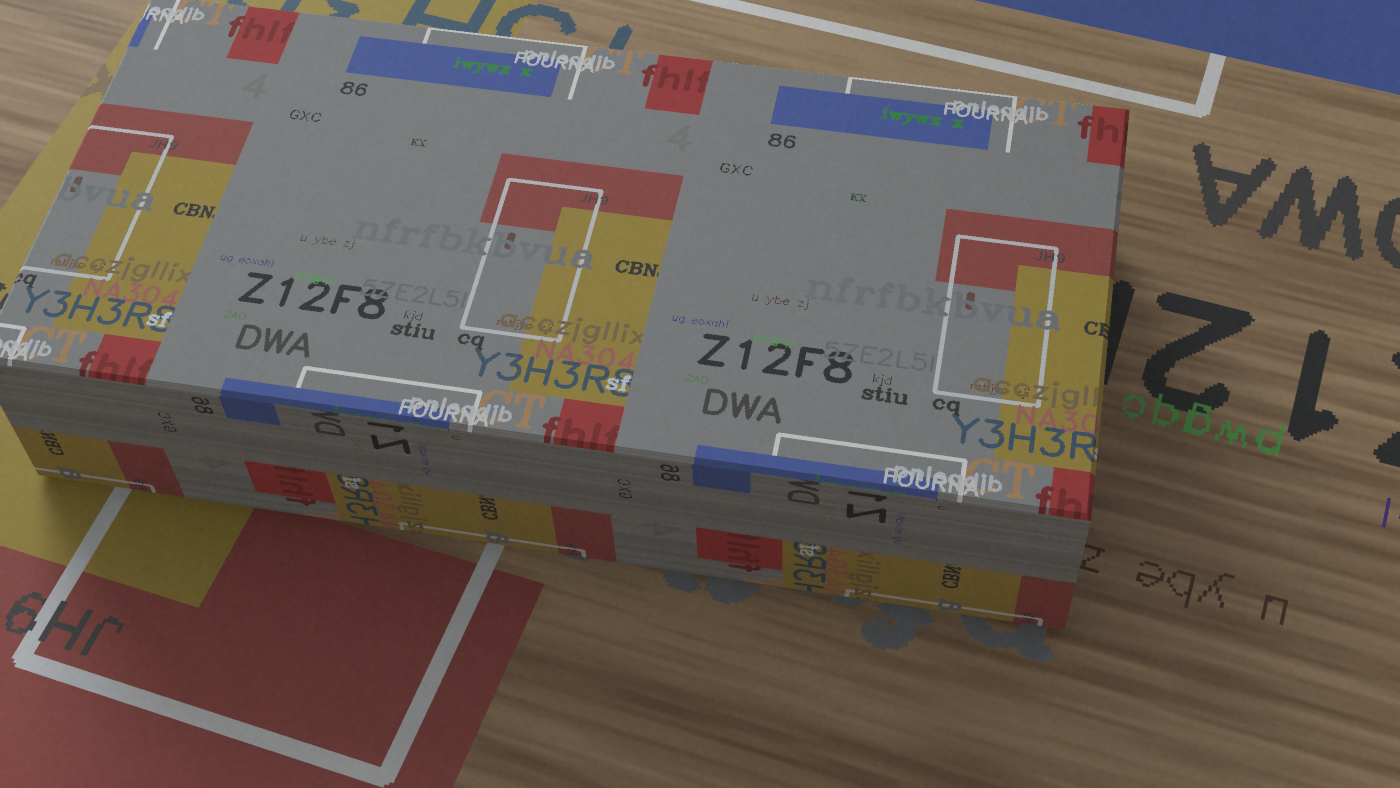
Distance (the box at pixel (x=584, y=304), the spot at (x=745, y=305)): 2.6 centimeters
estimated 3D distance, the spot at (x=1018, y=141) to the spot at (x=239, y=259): 13.2 centimeters
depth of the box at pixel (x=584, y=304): 33.1 centimeters
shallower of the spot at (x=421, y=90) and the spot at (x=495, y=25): the spot at (x=421, y=90)
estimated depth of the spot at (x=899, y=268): 33.3 centimeters
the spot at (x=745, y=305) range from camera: 32.9 centimeters
